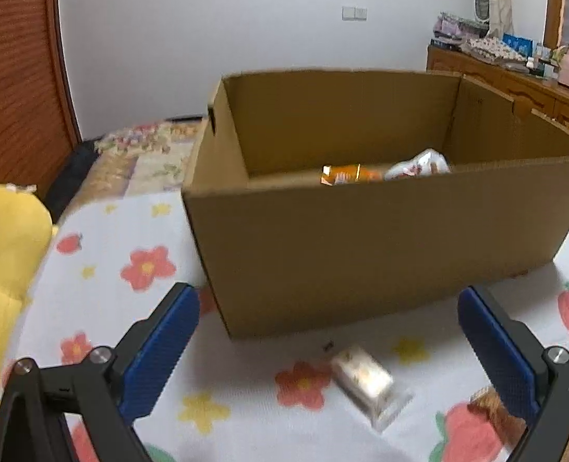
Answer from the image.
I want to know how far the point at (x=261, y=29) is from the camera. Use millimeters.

1680 millimeters

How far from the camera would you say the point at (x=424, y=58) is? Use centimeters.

190.5 centimeters

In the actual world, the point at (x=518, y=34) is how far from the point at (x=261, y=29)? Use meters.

1.679 meters

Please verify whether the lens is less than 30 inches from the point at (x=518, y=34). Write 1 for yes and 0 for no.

0

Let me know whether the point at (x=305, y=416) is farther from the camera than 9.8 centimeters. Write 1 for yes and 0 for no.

1

